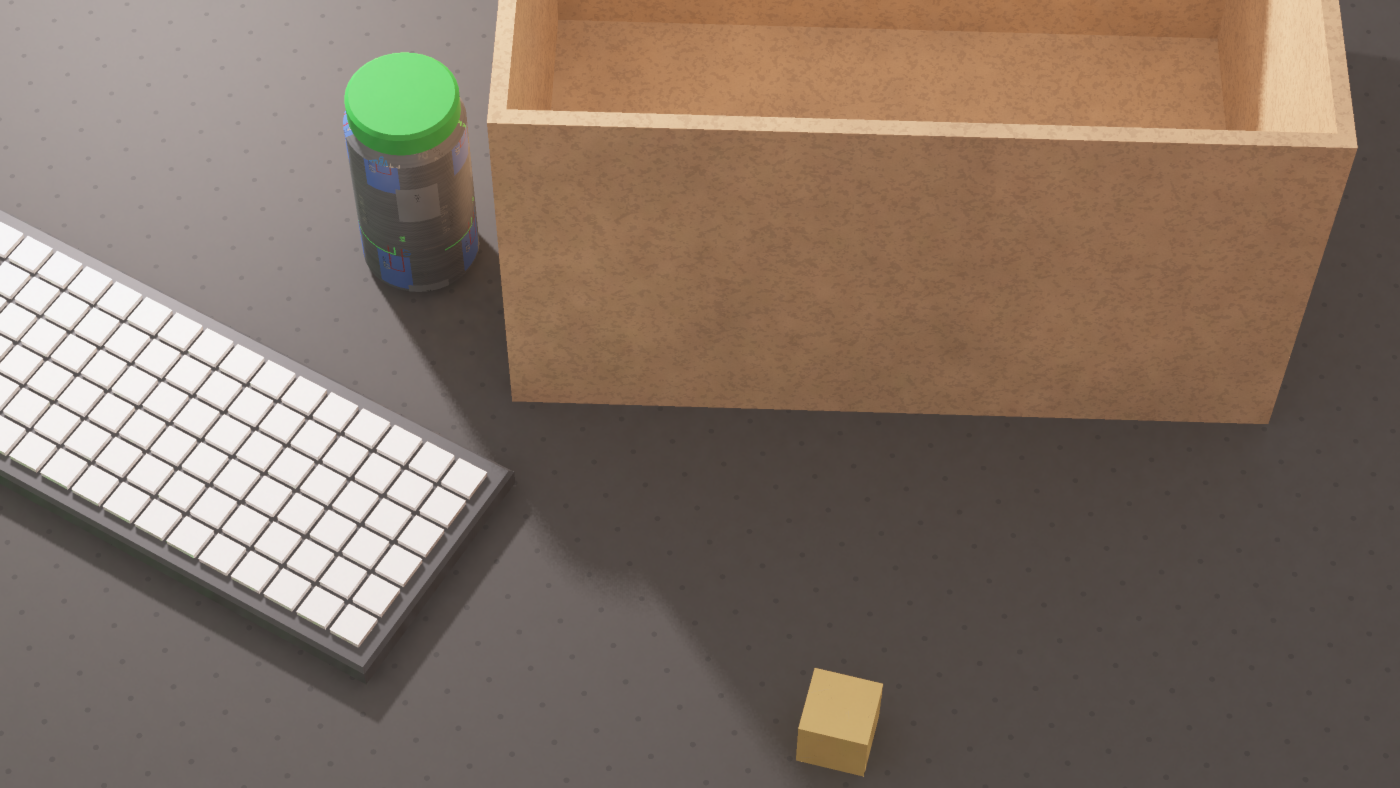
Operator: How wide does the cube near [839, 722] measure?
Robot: 0.1 ft.
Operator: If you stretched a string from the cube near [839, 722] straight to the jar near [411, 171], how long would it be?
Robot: 1.1 ft.
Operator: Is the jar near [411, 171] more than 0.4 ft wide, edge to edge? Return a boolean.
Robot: False
